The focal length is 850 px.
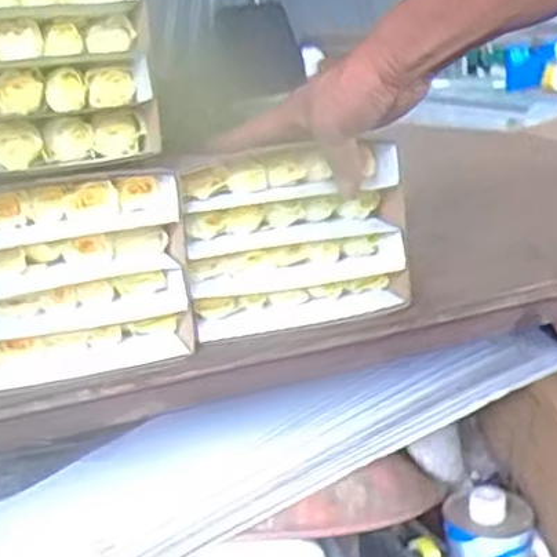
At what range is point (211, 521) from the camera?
0.867 meters

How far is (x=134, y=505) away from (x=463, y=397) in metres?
0.366

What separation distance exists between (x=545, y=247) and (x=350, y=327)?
0.260 meters

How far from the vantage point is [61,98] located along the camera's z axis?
1.873 feet

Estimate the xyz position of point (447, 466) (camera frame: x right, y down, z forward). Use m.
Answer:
(0.210, 0.235, 1.095)

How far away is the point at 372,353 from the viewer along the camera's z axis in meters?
0.678

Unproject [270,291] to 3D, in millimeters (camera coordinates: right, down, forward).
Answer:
(-6, 10, 680)

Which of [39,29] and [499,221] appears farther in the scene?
[499,221]

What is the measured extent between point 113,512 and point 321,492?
0.215 metres

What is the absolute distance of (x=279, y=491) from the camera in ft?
2.899

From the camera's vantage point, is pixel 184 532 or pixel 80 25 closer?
pixel 80 25

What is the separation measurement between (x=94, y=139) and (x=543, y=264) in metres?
0.414

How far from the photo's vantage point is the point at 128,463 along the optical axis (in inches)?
34.90

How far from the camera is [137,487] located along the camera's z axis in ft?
2.868

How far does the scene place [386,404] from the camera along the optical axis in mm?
918

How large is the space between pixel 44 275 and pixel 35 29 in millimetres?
172

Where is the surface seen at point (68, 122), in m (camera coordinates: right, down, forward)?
(-0.142, -0.106, 0.565)

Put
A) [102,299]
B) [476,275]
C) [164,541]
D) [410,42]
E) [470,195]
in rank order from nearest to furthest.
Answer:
[410,42] → [102,299] → [476,275] → [164,541] → [470,195]

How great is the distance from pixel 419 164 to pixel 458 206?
20.6cm

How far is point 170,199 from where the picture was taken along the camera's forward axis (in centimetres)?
61.8

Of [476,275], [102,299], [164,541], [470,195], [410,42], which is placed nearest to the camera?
[410,42]

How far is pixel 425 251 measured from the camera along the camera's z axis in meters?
0.794

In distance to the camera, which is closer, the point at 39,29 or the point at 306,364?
the point at 39,29
